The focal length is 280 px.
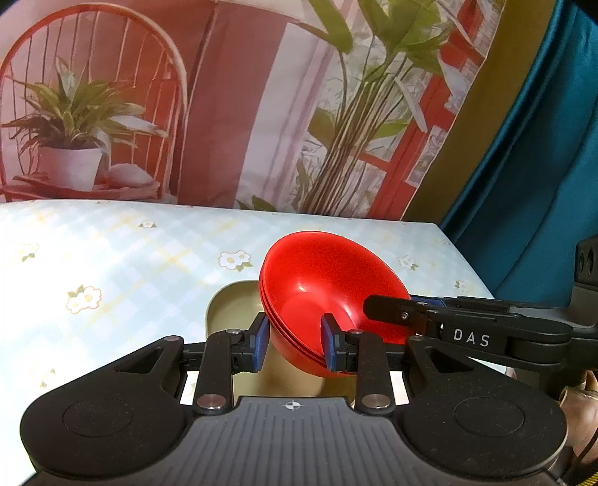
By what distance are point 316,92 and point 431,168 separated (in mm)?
352

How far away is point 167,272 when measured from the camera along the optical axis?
1.029ft

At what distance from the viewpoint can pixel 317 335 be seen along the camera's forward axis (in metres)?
0.19

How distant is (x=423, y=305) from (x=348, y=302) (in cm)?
6.9

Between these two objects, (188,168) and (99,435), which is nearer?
(99,435)

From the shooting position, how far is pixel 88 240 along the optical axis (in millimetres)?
303

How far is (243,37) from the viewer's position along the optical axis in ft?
1.02

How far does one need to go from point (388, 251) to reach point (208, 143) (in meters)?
0.37

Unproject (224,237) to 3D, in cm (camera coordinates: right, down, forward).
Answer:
(-9.7, -1.9, 39.1)

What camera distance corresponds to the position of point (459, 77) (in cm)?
39.6

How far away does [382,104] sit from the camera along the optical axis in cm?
42.5

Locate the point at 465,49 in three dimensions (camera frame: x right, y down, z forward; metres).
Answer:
(0.334, -0.388, 0.349)

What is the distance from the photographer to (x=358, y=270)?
8.43 inches

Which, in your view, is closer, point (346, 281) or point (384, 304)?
point (384, 304)

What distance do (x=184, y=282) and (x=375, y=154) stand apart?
41.4 cm

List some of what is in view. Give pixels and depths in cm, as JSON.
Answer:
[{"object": "bench", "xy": [123, 258], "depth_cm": 30.4}, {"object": "pale plate", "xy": [232, 305], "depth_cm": 27.7}]

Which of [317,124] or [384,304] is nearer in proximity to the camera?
[384,304]

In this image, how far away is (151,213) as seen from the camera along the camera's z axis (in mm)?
383
